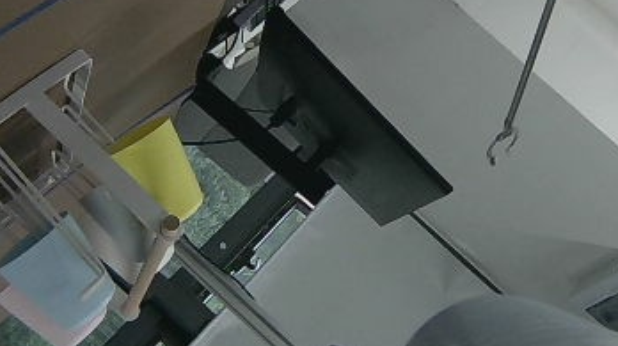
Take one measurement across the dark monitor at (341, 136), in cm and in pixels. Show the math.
True size: about 30.7 cm
Edge pixels: (262, 54), (412, 210)
Size in pixels = sqrt((412 - 262)^2 + (210 - 54)^2) = 216 px
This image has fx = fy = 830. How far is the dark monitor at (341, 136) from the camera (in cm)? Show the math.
Distance = focal length * true size / size in pixels = 830 * 30.7 / 216 = 118.0 cm
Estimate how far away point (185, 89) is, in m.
1.102
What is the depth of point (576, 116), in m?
2.376
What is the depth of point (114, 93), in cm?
87.7
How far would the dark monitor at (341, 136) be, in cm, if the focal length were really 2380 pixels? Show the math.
Distance = focal length * true size / size in pixels = 2380 * 30.7 / 216 = 338.3 cm
